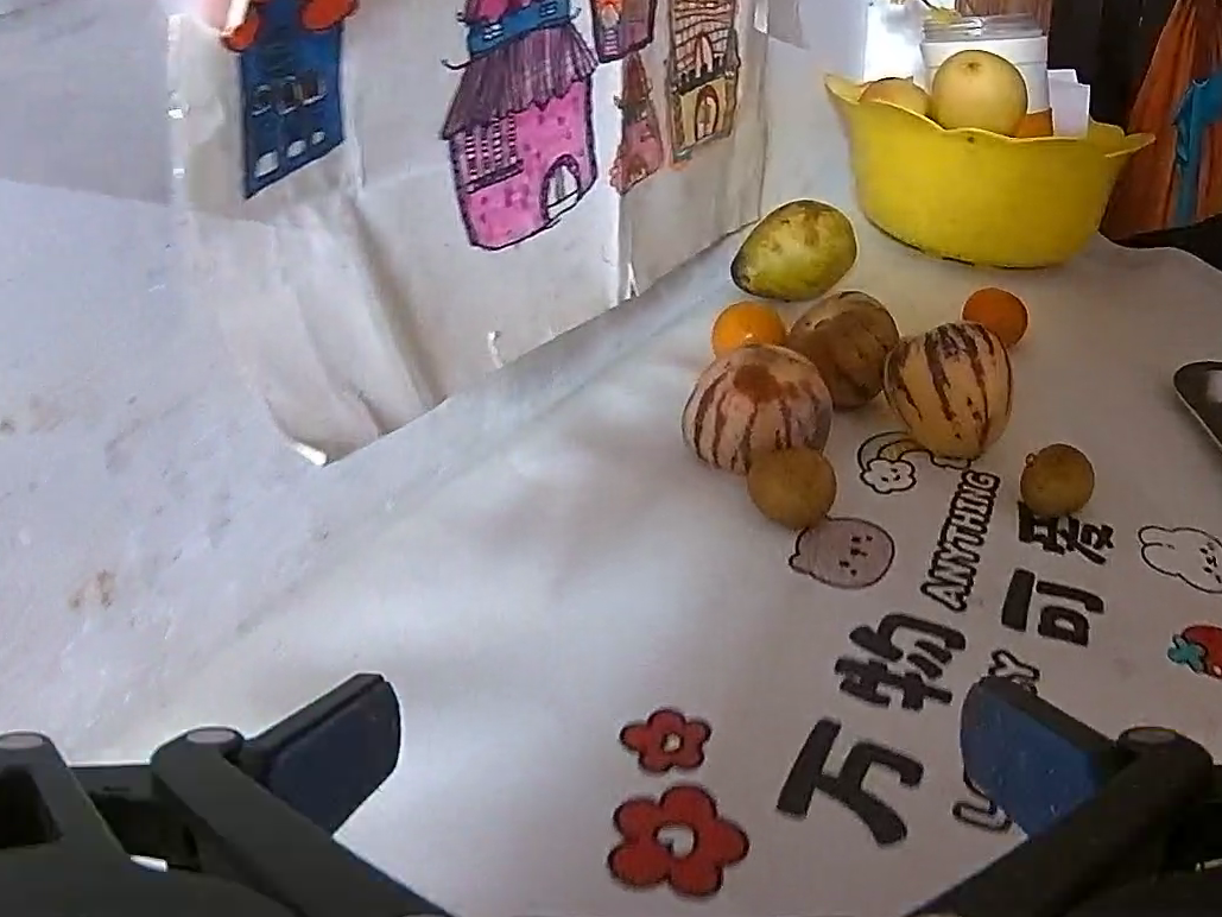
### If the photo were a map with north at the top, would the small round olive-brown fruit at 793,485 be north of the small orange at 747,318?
no

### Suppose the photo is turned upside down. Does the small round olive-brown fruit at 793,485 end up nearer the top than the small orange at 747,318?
yes

